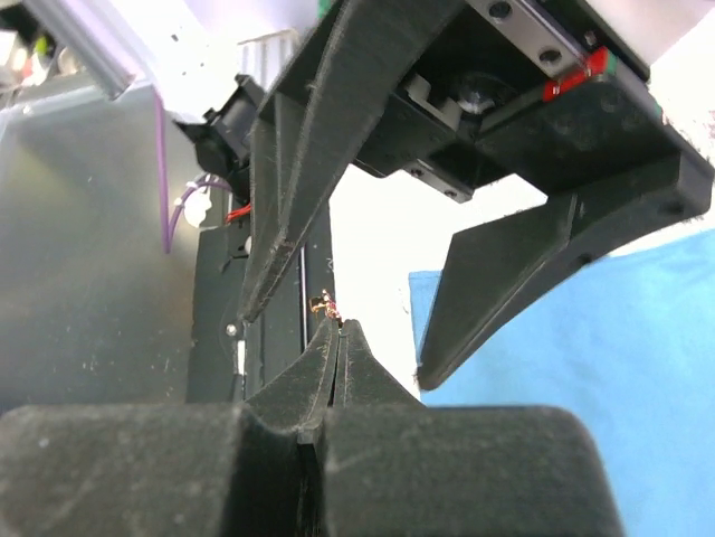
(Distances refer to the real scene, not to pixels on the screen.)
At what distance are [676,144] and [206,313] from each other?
1.468 ft

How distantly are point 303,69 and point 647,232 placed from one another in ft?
0.41

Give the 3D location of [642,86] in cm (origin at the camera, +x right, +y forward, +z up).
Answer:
(8.1, 12.4, 5.3)

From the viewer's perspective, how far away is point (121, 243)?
0.56 m

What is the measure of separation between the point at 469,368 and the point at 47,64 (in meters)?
2.42

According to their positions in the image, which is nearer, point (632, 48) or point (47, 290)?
point (632, 48)

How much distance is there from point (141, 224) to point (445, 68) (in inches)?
20.52

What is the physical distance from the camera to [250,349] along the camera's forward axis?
0.45 m

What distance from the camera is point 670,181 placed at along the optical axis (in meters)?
0.13

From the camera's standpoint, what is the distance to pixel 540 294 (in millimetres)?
165

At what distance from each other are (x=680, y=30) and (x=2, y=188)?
2.719 ft

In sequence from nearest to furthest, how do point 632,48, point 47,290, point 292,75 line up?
1. point 632,48
2. point 292,75
3. point 47,290

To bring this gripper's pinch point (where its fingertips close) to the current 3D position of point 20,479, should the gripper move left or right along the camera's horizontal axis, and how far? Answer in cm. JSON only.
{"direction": "left", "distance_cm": 1.8}

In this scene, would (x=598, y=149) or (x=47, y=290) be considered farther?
(x=47, y=290)

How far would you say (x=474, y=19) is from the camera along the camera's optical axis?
0.406 feet

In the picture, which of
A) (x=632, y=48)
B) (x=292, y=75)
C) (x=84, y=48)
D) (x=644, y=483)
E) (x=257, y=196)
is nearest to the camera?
(x=632, y=48)

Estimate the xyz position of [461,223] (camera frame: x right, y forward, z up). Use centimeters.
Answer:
(10.7, 46.2, 5.0)

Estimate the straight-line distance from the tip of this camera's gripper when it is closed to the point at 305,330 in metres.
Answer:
0.31

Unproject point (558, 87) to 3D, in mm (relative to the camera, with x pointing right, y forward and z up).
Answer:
(56, 124, 52)

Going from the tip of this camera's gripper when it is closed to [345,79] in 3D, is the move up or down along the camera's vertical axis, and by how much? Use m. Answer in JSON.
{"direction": "up", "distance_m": 0.068}

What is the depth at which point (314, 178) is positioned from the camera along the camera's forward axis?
12.6 centimetres

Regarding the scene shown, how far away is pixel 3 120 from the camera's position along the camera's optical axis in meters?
0.73

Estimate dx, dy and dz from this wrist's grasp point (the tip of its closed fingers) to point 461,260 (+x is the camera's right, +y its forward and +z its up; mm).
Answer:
(52, 51, 25)

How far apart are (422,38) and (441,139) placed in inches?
2.24

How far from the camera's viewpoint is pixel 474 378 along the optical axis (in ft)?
1.28

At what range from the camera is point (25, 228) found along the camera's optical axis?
1.987 ft

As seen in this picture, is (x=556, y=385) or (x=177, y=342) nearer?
(x=556, y=385)
